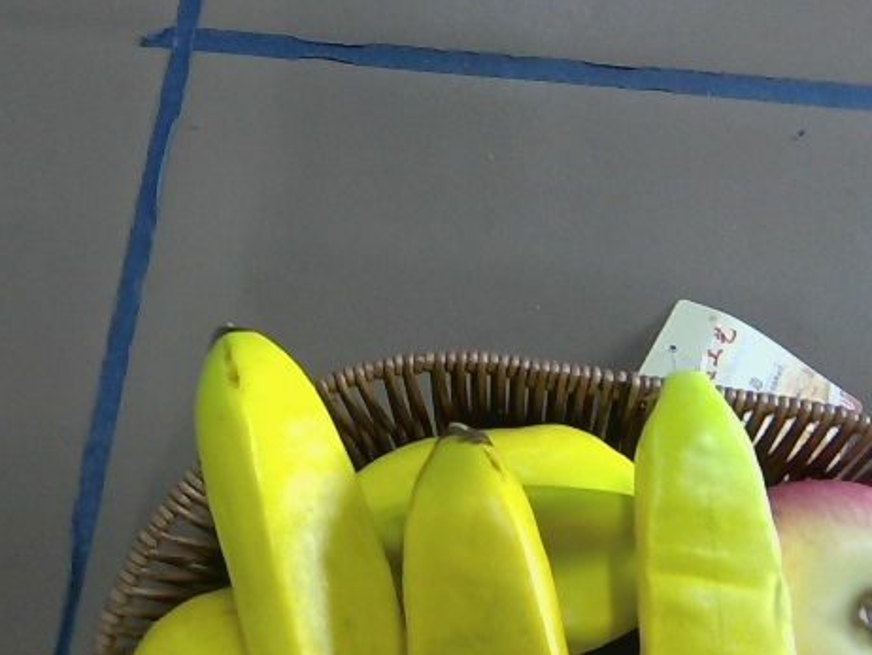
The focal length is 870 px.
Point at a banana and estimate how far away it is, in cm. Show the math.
Pixel: (316, 591)
Endpoints: (223, 555), (372, 521)
Size in pixels = √((372 - 223)² + (555 - 521)²) = 153 px
Actual size ≈ 3.9 cm
Depth = focal length · actual size / size in pixels = 870 · 3.9 / 153 = 22.2 cm
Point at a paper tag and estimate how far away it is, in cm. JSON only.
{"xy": [704, 340], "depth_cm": 30.9}
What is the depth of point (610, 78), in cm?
34.0
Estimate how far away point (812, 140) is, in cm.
32.9
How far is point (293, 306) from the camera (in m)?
0.330
